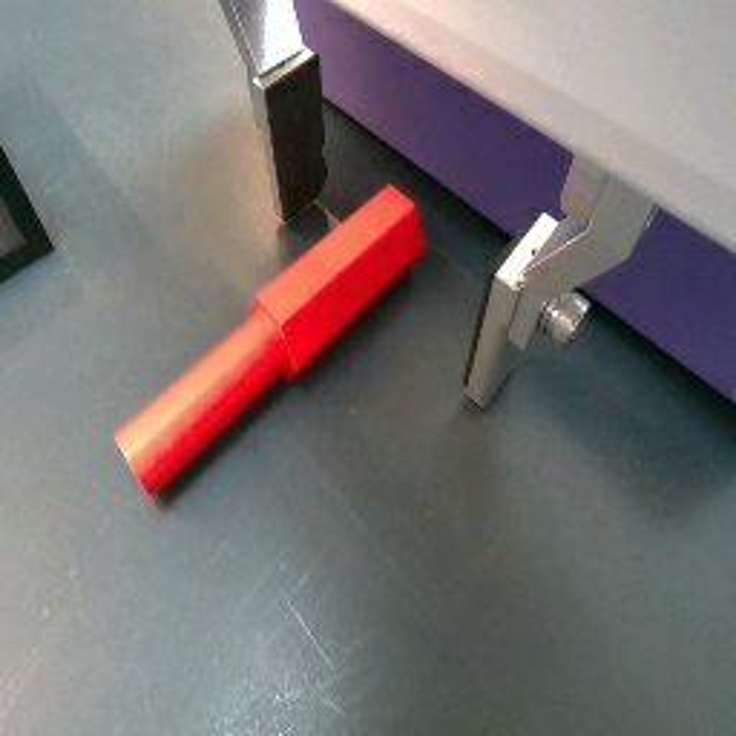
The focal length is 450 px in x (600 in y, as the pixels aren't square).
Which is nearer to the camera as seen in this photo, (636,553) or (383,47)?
(636,553)

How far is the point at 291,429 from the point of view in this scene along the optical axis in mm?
128

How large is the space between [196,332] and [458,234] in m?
0.096

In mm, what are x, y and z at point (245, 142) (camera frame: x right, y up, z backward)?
(-49, 72, -191)

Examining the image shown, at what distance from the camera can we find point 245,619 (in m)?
0.105

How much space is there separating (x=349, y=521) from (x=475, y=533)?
1.28 inches

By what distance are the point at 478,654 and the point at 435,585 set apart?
0.015 m

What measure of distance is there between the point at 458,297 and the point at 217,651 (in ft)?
0.348

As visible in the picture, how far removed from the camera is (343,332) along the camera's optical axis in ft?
0.474

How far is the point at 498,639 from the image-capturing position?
0.339ft

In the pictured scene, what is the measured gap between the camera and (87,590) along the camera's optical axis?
107 mm

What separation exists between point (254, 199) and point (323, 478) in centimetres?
9.4

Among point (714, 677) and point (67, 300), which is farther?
point (67, 300)

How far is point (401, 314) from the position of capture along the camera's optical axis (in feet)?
0.486

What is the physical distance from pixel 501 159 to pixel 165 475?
0.411ft

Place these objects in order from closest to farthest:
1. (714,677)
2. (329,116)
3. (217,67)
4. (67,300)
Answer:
(714,677) < (67,300) < (329,116) < (217,67)

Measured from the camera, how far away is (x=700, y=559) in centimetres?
11.2

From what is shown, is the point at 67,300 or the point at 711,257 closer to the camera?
the point at 711,257

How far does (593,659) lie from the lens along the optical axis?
0.334 feet

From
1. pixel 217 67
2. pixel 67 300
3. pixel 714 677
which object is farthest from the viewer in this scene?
pixel 217 67

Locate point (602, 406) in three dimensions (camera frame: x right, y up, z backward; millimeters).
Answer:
(72, -9, -132)

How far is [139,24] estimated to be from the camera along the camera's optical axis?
9.41 inches

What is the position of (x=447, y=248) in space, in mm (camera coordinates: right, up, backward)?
(32, 32, -162)
